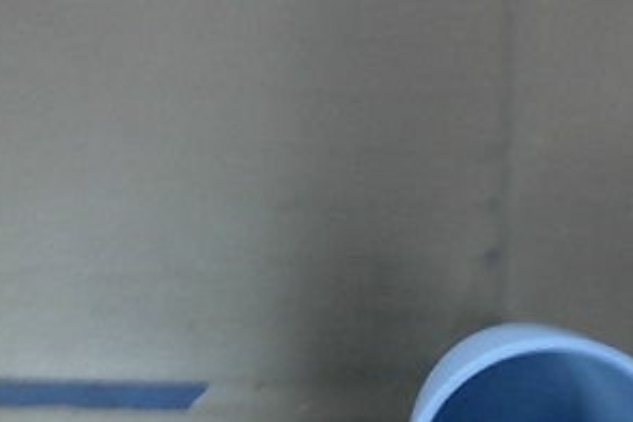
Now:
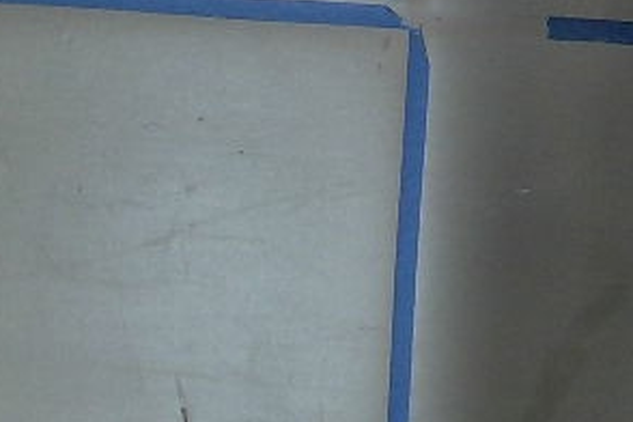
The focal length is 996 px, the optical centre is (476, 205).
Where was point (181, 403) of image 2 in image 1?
out of view
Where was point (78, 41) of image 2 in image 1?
out of view
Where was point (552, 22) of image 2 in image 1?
out of view
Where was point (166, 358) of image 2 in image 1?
out of view
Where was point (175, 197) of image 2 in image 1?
out of view
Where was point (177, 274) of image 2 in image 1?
out of view
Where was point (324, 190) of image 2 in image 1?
out of view
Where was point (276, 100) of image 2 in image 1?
out of view
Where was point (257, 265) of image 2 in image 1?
out of view
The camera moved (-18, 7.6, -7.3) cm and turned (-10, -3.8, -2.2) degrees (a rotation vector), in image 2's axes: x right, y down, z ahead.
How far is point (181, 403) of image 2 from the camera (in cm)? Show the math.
Same point in image 1: out of view, so can't triangulate
Depth by eye ≈ 47.5 cm
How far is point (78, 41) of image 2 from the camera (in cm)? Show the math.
Same point in image 1: out of view, so can't triangulate
Depth by eye ≈ 44.0 cm
